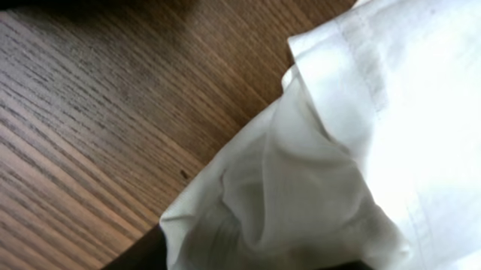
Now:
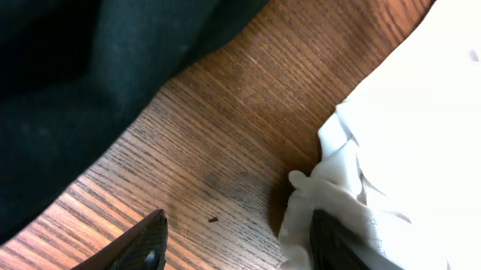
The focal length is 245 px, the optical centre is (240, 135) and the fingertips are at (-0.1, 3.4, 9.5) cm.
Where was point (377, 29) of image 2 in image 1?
out of view
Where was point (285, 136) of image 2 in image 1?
[248, 82]
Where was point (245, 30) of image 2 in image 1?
out of view
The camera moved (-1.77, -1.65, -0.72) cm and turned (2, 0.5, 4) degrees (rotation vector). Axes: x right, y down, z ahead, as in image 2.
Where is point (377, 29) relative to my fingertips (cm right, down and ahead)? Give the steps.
Match in image 1: out of view, so can't triangulate
Depth ≈ 9.4 cm
Right of the camera = (x − centre x) × depth ÷ focal length = (377 − 240) × 9.4 ÷ 245 = 5.3 cm
Down from the camera = (y − centre y) × depth ÷ focal length = (29 − 135) × 9.4 ÷ 245 = -4.1 cm
From the fingertips = (right, down, depth) − fingertips = (5.3, -4.1, 9.4) − (-0.1, 3.4, 9.5) = (5.4, -7.5, -0.1) cm
Would closing now pinch that exact spot? no
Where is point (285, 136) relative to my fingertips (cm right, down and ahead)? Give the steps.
Match in image 1: (248, 82)
Lens distortion: small
With the camera's turn undone = (248, 82) rotated by (-2, -0.5, -4) degrees = (242, 91)
Disparity in y = 91 − 136 = -45 px
Pixels from centre = 91 − 135 = -44 px
Depth = (focal length × move down − pixels from centre × move ahead) ÷ disparity = (245 × (-1.65) − (-44) × (-0.72)) ÷ (-45) = (-404.25 − 31.68) ÷ (-45) = -435.93 ÷ (-45) = 9.7 cm
Right of the camera = (x − centre x) × depth ÷ focal length = (285 − 240) × 9.7 ÷ 245 = 1.8 cm
Down from the camera = (y − centre y) × depth ÷ focal length = (136 − 135) × 9.7 ÷ 245 = 0.0 cm
From the fingertips = (right, down, depth) − fingertips = (1.8, 0.0, 9.7) − (-0.1, 3.4, 9.5) = (1.9, -3.4, 0.2) cm
Would closing now pinch that exact spot? no
